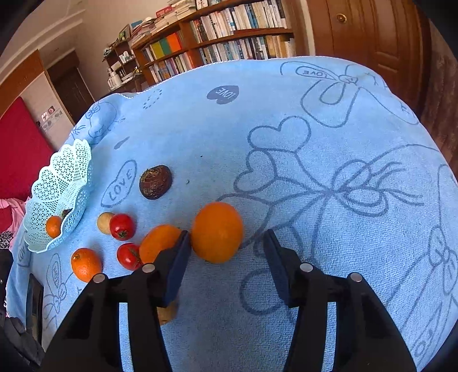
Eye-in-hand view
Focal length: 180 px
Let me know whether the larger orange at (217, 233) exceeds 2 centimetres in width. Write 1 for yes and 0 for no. 1
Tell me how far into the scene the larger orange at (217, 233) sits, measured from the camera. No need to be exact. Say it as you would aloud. Eleven centimetres.
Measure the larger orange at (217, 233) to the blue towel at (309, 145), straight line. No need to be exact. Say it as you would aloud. Thirteen centimetres.
